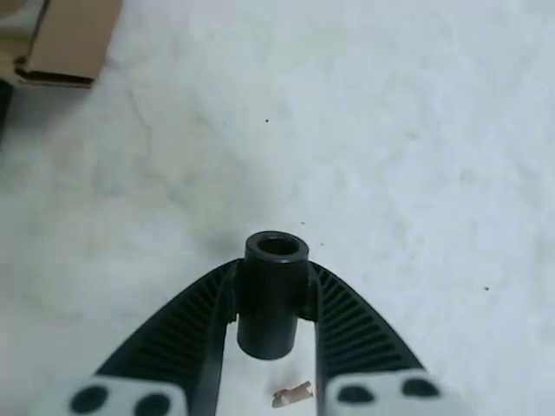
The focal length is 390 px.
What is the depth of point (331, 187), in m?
0.135
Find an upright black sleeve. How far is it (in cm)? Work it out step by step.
Location: (273, 291)
Edge pixels: (259, 358), (282, 232)
Apparent size = sqrt((282 - 259)**2 + (358 - 232)**2) = 128 px
Real size ~ 4.0 cm
Depth = focal length * real size / apparent size = 390 * 4.0 / 128 = 12.2 cm
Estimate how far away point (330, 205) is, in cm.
13.7
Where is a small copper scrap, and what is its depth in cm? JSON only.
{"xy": [290, 396], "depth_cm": 16.0}
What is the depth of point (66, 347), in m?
0.159
